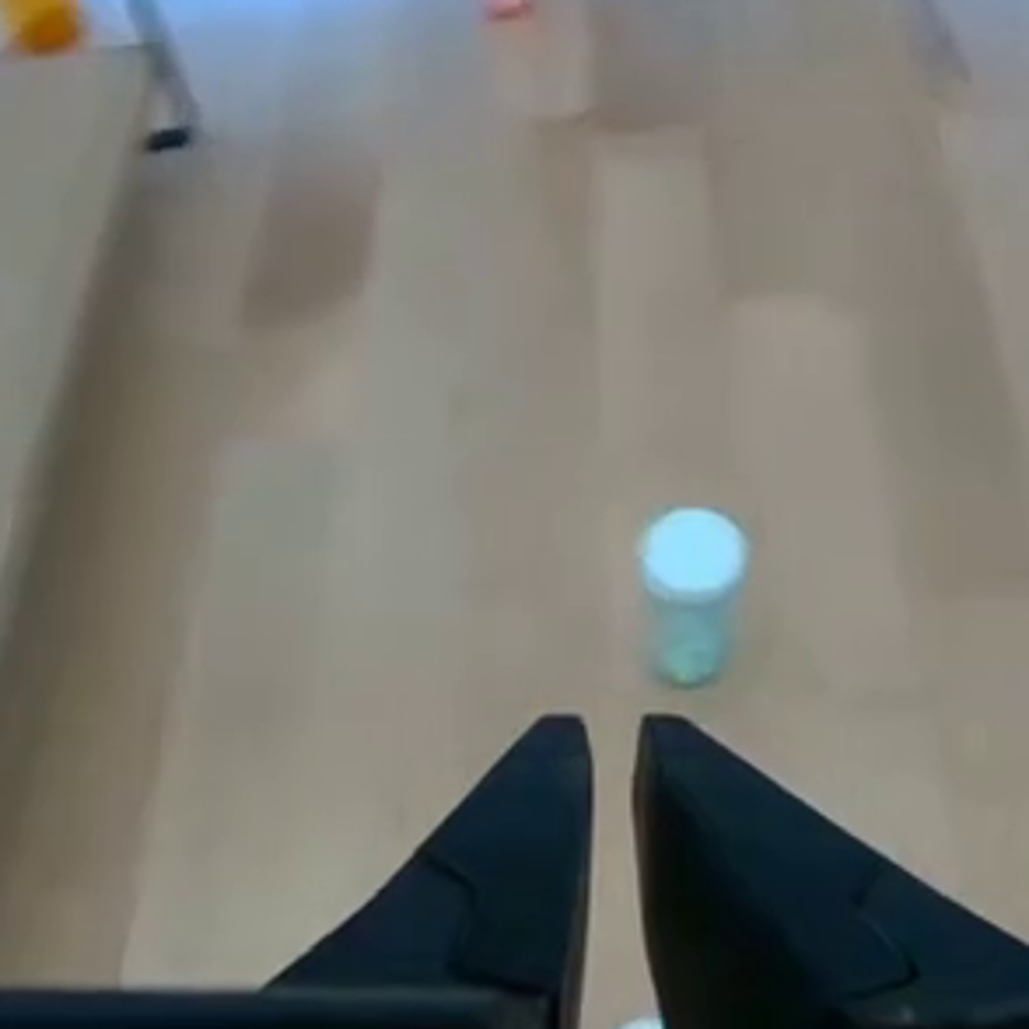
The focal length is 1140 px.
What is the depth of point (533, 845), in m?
0.076
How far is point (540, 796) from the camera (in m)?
0.085
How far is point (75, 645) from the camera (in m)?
0.378
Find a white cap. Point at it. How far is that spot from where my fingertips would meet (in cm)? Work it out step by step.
Where the fingertips would meet: pixel (612, 780), depth ≈ 11.0 cm
White cap: pixel (694, 540), depth ≈ 30.3 cm
Ahead = object depth - fingertip depth = 30.3 - 11.0 = 19.3 cm
Right of the fingertips ≈ 4.0 cm
Down from the fingertips ≈ -3.0 cm
Total distance = √(ahead² + right² + down²) = √(19.3² + 4.0² + (-3.0)²) = 19.9 cm
